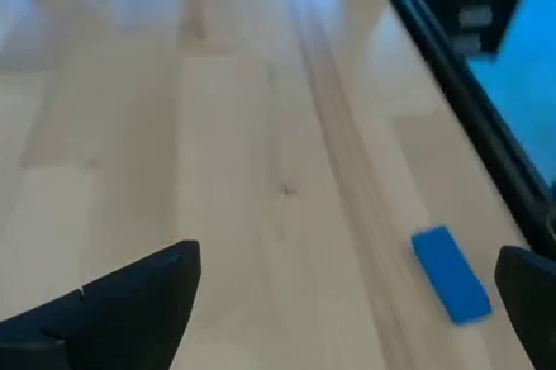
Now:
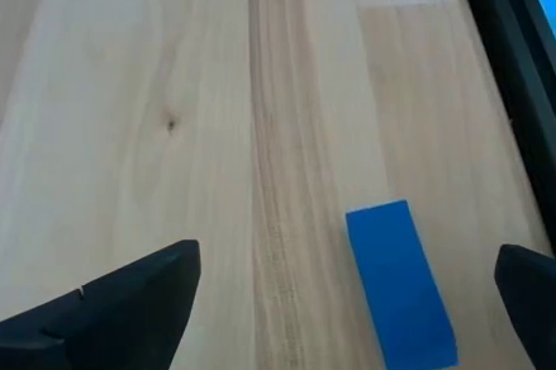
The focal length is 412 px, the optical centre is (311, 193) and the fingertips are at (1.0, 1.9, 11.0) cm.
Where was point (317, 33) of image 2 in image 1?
[366, 135]
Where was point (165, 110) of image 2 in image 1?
[281, 184]
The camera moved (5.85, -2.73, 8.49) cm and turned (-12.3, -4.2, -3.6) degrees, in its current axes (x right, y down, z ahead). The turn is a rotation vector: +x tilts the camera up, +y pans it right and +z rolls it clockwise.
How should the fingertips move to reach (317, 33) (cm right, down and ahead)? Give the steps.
Match in image 1: (366, 135)
Lens distortion: small
Corrected for the turn = (366, 135) rotated by (12.3, 4.2, 3.6) degrees = (408, 44)
Shift in x = 408 - 317 = 91 px
Pixels from centre = 408 - 311 = 97 px
Depth = (focal length * move right - pixels from centre * move ahead) / shift = (412 * 5.85 - 97 * 8.49) / 91 = (2410.2 - 823.53) / 91 = 1586.67 / 91 = 17.4 cm
Right of the camera = (x - centre x) * depth / focal length = (317 - 311) * 17.4 / 412 = 0.3 cm
Down from the camera = (y - centre y) * depth / focal length = (33 - 193) * 17.4 / 412 = -6.8 cm
Offset = (right, down, depth) - fingertips = (0.3, -6.8, 17.4) - (1.0, 1.9, 11.0) = (-0.7, -8.7, 6.4) cm
Between the fingers? no
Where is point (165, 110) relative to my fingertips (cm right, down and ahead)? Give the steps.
Match in image 1: (281, 184)
Lens distortion: small
Corrected for the turn = (281, 184) rotated by (12.3, 4.2, 3.6) degrees = (314, 93)
Shift in x = 314 - 165 = 149 px
Pixels from centre = 314 - 311 = 3 px
Depth = (focal length * move right - pixels from centre * move ahead) / shift = (412 * 5.85 - 3 * 8.49) / 149 = (2410.2 - 25.47) / 149 = 2384.73 / 149 = 16.0 cm
Right of the camera = (x - centre x) * depth / focal length = (165 - 311) * 16.0 / 412 = -5.7 cm
Down from the camera = (y - centre y) * depth / focal length = (110 - 193) * 16.0 / 412 = -3.2 cm
Offset = (right, down, depth) - fingertips = (-5.7, -3.2, 16.0) - (1.0, 1.9, 11.0) = (-6.7, -5.1, 5.0) cm
Between the fingers? no
